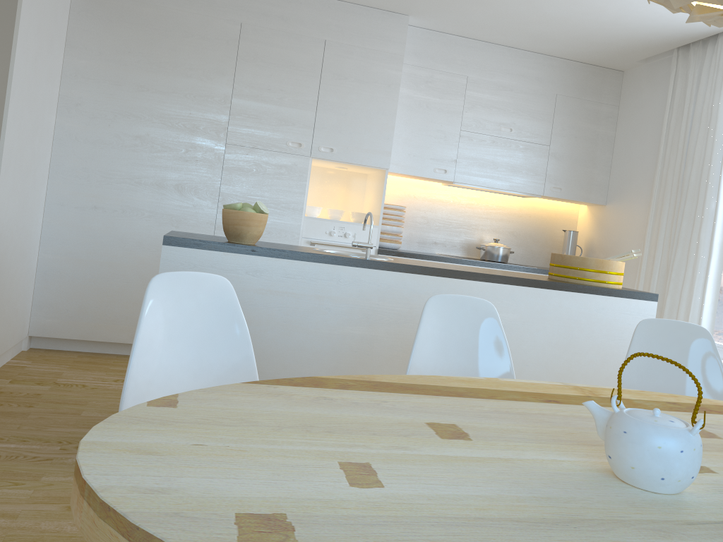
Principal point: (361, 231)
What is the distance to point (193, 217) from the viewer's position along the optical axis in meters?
4.33

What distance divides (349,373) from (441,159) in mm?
2586

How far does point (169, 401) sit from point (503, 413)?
0.70 m

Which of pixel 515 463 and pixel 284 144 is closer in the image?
pixel 515 463

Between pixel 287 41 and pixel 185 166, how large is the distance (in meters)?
1.14

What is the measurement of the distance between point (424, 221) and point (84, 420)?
3.17 meters

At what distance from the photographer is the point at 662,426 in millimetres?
989

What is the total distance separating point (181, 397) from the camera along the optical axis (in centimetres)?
117

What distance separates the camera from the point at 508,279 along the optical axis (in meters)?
2.94

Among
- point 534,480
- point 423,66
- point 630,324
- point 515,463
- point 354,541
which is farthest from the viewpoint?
point 423,66

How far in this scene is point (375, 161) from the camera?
4.63m

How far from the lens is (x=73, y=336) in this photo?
4177 millimetres

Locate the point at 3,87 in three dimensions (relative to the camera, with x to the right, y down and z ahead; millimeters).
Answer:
(-2614, -1056, 4567)

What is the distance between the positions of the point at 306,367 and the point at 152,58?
2600 mm

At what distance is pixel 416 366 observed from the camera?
204 cm

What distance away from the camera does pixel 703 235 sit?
413 centimetres

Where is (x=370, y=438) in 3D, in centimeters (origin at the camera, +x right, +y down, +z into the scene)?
(2, 36, 108)

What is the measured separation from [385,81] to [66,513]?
3456 millimetres

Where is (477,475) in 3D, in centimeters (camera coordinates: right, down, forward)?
(18, 38, 97)

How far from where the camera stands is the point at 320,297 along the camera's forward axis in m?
2.74

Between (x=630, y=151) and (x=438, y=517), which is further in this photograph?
(x=630, y=151)

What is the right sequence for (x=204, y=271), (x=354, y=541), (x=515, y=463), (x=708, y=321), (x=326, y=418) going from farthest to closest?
1. (x=708, y=321)
2. (x=204, y=271)
3. (x=326, y=418)
4. (x=515, y=463)
5. (x=354, y=541)

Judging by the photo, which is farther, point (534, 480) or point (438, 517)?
point (534, 480)
